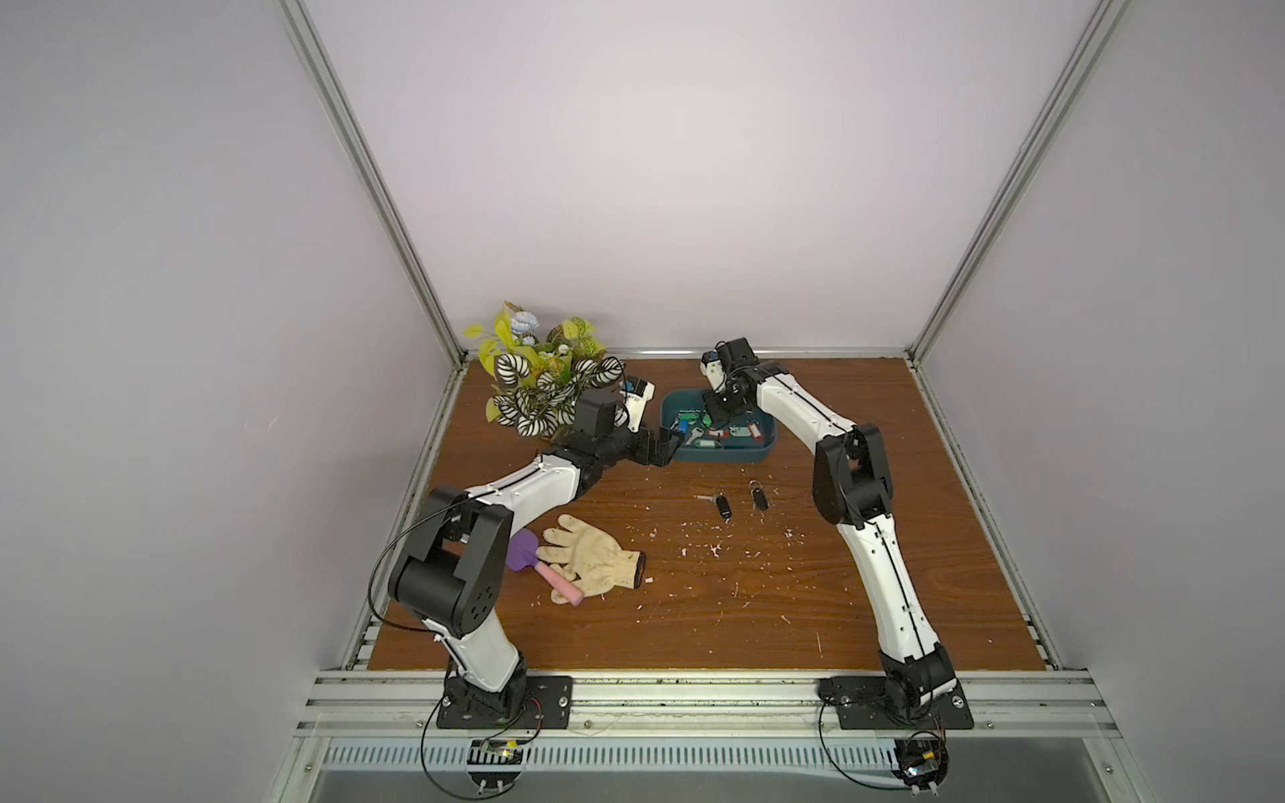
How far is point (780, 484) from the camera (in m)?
1.001
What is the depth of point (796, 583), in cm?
87.5
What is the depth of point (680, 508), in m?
0.973
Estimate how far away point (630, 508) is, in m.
0.974
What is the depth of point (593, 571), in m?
0.882
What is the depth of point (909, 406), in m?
1.135
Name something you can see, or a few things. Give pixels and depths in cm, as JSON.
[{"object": "artificial potted plant", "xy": [545, 382], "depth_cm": 87.4}, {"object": "beige work glove", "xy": [577, 552], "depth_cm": 90.0}]
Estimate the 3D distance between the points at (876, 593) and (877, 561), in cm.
4.5
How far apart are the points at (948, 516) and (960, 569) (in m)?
0.110
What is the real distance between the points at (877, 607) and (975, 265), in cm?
76.3
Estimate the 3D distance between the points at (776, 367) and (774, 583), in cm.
38.8
